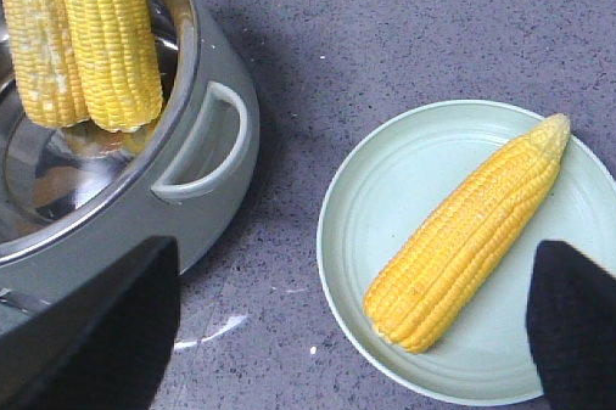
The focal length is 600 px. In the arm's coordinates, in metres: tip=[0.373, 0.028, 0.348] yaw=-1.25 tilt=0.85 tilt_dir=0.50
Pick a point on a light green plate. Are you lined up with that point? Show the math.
Light green plate: pixel (409, 163)
Spot straight below the gripper: (437, 382)
Error right in the picture ≈ -0.013 m
Error up in the picture ≈ 0.142 m
Picture right, in the arm's axes = (cos(yaw), sin(yaw)) = (cos(-1.25), sin(-1.25)) = (0.315, -0.949)
Picture up, in the arm's axes = (-sin(yaw), cos(yaw)) = (0.949, 0.315)
Move = error right × picture right + error up × picture up = -0.013 × (0.315, -0.949) + 0.142 × (0.949, 0.315) = (0.131, 0.057) m
Goal = tip + move = (0.373, 0.028) + (0.131, 0.057) = (0.504, 0.085) m
Distance to move = √(0.131² + 0.057²) = 0.143 m
Lined up (within 0.02 m)? 0.143 ≥ 0.02, so no
